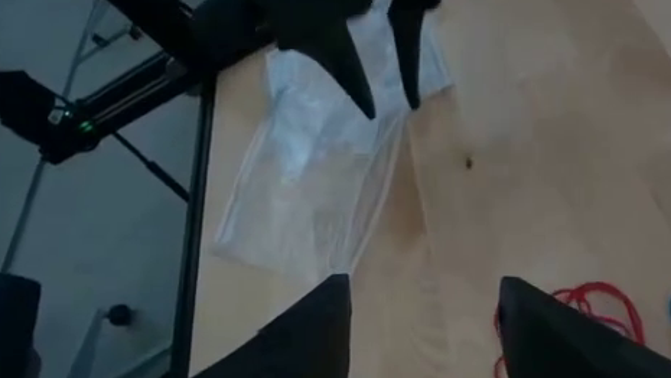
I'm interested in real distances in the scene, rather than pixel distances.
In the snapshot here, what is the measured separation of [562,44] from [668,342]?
0.677ft

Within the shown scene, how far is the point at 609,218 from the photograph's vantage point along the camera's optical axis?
0.243 m

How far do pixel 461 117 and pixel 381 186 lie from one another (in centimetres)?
7.5

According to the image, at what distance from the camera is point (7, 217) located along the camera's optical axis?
230.5 centimetres

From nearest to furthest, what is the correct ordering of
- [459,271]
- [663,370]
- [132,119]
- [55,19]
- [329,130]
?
1. [663,370]
2. [459,271]
3. [329,130]
4. [132,119]
5. [55,19]

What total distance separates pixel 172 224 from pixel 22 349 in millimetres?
677

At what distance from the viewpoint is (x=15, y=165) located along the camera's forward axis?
257.2cm

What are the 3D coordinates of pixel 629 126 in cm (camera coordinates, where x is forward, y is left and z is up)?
(26.2, -17.3, 3.7)

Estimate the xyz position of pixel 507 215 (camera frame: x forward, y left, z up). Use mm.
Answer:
(276, -104, -16)

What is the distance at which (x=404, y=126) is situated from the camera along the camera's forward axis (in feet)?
1.168

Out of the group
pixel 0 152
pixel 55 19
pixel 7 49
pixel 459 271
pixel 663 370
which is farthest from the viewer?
pixel 7 49

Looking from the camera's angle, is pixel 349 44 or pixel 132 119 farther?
pixel 132 119

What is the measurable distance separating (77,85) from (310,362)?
297.2cm

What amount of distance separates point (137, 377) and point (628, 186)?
1313mm

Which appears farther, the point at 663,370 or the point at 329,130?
the point at 329,130

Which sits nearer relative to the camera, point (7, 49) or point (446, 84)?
point (446, 84)

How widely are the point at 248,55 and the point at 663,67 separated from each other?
1.278 ft

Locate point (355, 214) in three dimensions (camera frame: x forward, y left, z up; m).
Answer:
(0.340, -0.015, -0.019)

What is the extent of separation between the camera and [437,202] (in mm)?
307

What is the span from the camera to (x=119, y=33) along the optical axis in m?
2.674

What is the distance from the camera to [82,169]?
7.022 feet

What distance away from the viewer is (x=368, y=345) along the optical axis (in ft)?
0.930

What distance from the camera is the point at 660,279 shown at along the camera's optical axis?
216 mm
